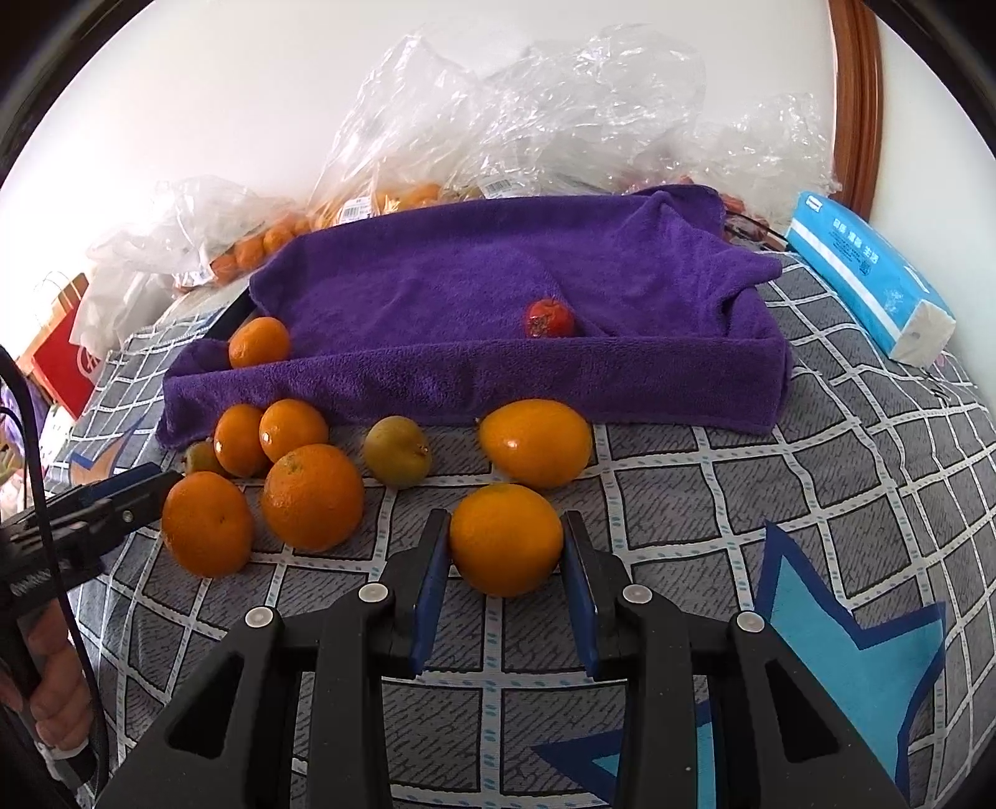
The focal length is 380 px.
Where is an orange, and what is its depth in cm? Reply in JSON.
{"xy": [506, 534], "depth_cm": 9.8}
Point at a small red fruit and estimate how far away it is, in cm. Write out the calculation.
Pixel: (548, 318)
Edges: (525, 317), (573, 317)
Span in the image = 573 - 525 = 48 px
True span ~ 2.4 cm
Depth = focal length * true span / span in the image = 380 * 2.4 / 48 = 19.0 cm
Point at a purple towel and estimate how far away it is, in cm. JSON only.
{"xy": [403, 313], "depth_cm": 22.2}
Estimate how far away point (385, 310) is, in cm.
22.7
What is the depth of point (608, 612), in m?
0.071
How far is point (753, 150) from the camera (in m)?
0.265
